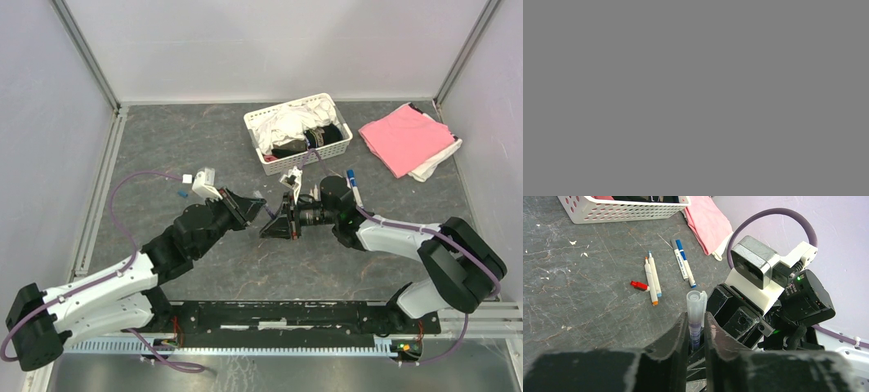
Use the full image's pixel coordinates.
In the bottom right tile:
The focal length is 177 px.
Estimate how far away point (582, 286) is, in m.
0.286
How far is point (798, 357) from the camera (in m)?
0.033
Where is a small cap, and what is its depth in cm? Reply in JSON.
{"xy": [639, 285], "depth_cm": 35.7}
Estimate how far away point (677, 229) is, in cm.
53.2
